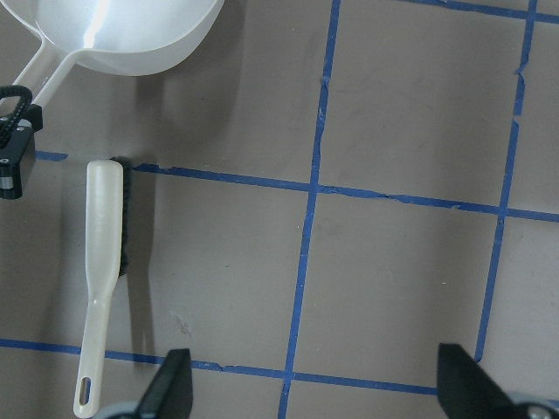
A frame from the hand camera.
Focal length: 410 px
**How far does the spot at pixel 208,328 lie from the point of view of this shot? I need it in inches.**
20.0 in

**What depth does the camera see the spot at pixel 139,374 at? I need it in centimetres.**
51.2 cm

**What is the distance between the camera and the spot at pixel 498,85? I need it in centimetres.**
49.3 cm

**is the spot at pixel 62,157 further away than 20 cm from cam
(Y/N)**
Y

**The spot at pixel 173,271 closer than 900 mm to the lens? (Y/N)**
Y

